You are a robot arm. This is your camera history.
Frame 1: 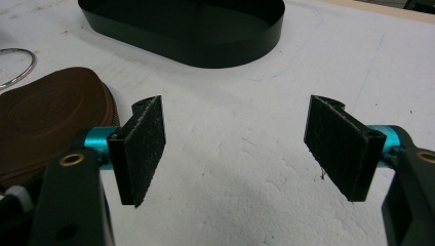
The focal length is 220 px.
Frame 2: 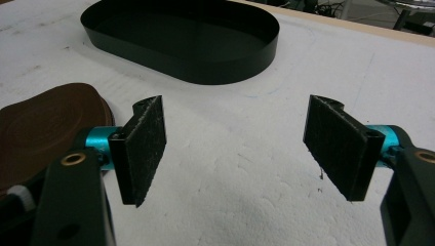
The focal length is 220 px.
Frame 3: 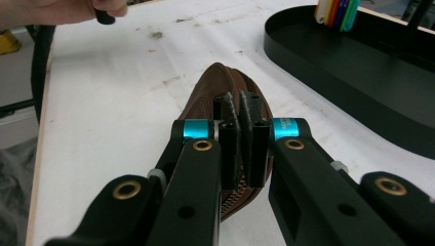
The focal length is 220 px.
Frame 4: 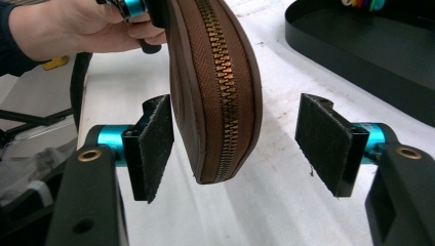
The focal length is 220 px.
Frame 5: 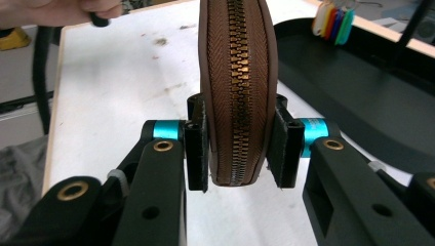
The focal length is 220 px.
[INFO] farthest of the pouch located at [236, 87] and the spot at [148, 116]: the spot at [148, 116]
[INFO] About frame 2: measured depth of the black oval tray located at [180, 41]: 31.4 centimetres
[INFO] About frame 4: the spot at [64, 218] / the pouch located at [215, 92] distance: 5.7 centimetres
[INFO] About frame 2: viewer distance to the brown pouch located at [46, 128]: 17.5 centimetres
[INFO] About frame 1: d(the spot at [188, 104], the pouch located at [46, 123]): 11.1 centimetres
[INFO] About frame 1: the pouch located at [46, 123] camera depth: 16.6 centimetres
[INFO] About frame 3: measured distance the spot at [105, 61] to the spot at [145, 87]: 10.7 centimetres
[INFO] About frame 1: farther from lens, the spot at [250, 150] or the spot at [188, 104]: the spot at [188, 104]
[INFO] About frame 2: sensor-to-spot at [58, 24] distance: 37.8 centimetres
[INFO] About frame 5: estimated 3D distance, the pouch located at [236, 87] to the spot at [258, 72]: 1.1 centimetres
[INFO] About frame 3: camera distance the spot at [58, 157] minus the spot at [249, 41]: -13.3 centimetres
